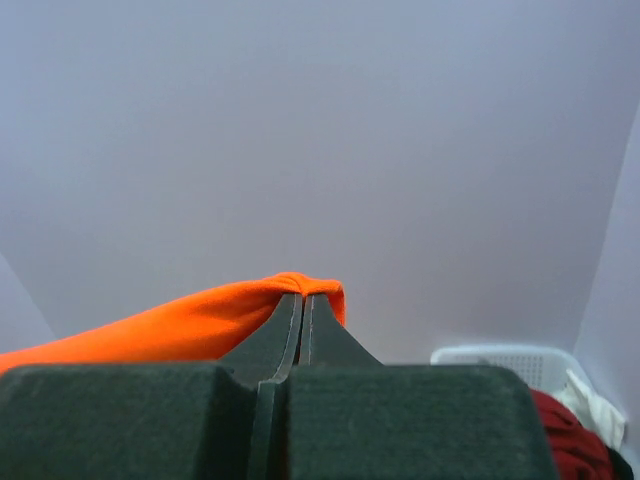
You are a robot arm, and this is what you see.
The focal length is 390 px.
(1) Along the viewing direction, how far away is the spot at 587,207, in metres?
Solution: 0.603 metres
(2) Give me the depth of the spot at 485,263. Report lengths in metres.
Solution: 0.684 metres
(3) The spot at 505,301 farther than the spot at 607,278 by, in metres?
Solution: 0.099 metres
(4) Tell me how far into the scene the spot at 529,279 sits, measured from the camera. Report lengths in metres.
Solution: 0.685 metres
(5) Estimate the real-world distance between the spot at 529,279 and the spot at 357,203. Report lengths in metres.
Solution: 0.332 metres
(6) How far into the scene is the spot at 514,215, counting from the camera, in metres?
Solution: 0.630 metres
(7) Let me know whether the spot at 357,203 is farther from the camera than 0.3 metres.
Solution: yep
